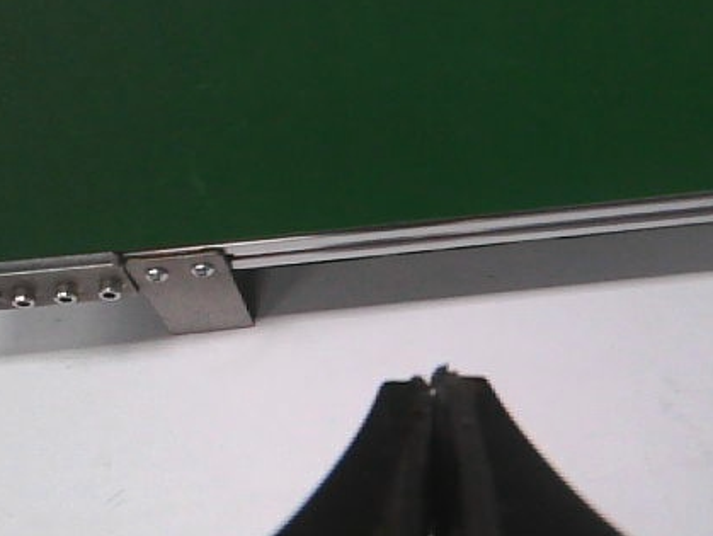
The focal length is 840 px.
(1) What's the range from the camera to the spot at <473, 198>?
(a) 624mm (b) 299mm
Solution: (b) 299mm
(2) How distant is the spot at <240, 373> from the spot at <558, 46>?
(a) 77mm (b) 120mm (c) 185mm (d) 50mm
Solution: (c) 185mm
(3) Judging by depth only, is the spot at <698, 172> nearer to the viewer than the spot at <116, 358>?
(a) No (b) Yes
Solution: (b) Yes
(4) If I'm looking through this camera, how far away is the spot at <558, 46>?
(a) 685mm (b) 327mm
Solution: (b) 327mm
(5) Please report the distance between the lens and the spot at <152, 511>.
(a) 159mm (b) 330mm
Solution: (b) 330mm
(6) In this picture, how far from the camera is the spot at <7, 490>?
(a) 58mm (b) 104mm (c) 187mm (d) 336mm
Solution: (d) 336mm
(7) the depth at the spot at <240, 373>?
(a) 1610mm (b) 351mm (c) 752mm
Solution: (b) 351mm
